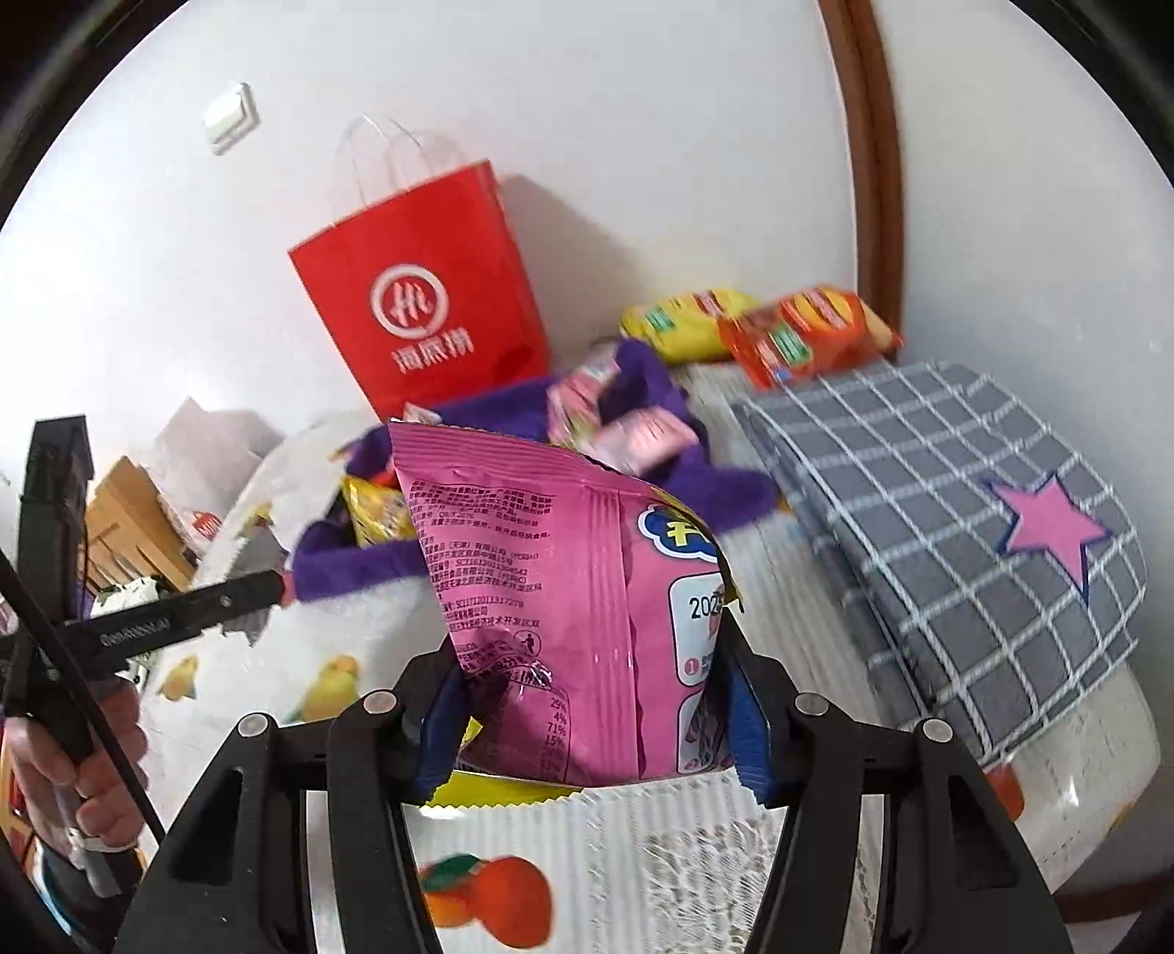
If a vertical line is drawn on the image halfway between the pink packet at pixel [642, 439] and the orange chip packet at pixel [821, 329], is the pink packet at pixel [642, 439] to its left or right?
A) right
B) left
B

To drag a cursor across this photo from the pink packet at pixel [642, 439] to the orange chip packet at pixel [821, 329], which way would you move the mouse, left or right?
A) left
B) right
B

